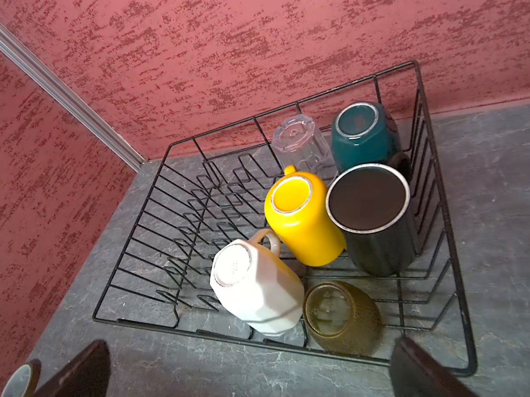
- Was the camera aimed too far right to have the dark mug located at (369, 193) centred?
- no
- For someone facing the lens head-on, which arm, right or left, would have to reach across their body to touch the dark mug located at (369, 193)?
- right
